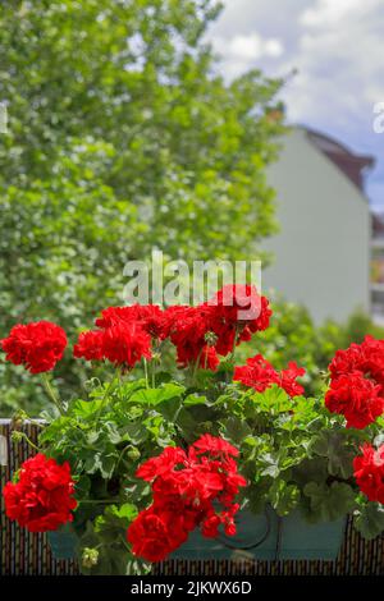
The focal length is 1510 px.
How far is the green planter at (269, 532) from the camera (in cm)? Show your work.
Edge pixels: (189, 535), (344, 534)
Real span ≈ 22.2 cm
Span in pixels = sqrt((344 - 189)^2 + (535 - 534)^2) = 155 px
Depth = focal length * real span / span in pixels = 1510 * 22.2 / 155 = 216.3 cm
